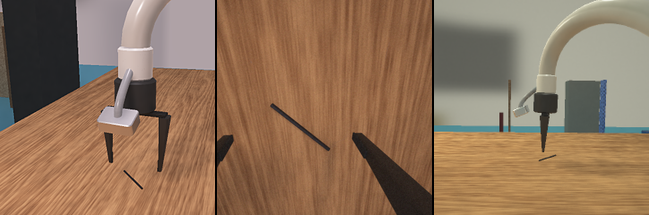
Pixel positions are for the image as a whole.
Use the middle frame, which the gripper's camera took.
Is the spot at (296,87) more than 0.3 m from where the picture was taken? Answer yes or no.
no
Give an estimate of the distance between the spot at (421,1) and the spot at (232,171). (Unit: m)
0.236
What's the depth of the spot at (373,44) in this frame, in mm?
138
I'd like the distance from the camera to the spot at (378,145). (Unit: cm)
18.1
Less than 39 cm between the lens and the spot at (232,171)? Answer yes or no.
yes
